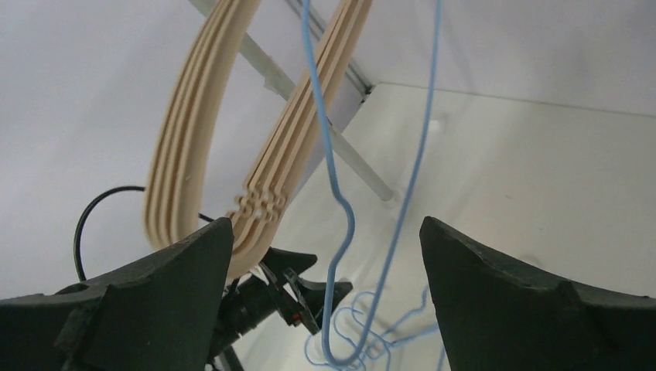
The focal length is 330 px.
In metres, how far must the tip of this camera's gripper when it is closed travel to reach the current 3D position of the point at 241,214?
0.122

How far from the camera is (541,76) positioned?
0.509 metres

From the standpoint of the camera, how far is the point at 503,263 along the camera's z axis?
91 millimetres

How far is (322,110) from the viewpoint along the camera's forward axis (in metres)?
0.281

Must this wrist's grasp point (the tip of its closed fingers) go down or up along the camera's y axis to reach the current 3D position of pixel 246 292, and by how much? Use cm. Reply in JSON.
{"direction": "down", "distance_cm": 11.4}

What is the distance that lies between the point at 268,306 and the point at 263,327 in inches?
11.83

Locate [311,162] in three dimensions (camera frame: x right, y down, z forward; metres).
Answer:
(-0.051, -0.059, 0.864)

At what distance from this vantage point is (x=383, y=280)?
55.4 cm

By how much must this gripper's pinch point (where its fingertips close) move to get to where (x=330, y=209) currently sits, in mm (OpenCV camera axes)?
(1, 36, 579)

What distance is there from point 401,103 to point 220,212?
0.507 m

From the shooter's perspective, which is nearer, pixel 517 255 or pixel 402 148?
pixel 517 255

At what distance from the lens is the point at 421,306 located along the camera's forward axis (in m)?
0.503

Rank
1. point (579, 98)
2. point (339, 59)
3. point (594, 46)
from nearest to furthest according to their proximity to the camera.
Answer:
point (339, 59)
point (594, 46)
point (579, 98)

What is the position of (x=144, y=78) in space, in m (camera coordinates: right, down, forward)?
(-0.358, -0.206, 0.634)

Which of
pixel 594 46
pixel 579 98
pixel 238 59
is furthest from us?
pixel 238 59

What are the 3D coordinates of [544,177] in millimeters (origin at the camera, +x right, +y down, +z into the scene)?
(316, -12, 490)

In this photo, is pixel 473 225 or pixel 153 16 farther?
pixel 153 16

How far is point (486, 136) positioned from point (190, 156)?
0.524 m

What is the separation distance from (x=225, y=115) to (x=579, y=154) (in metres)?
0.661

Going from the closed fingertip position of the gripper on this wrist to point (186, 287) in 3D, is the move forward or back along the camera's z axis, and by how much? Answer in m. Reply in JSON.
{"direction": "back", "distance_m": 0.050}

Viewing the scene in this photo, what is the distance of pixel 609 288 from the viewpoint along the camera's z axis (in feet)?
1.254

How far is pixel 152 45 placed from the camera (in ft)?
2.042

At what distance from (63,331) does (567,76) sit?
601mm

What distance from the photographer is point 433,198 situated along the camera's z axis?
0.586m

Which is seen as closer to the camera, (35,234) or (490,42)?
(490,42)

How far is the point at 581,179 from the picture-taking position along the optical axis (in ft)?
1.502

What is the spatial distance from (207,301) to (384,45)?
697 mm
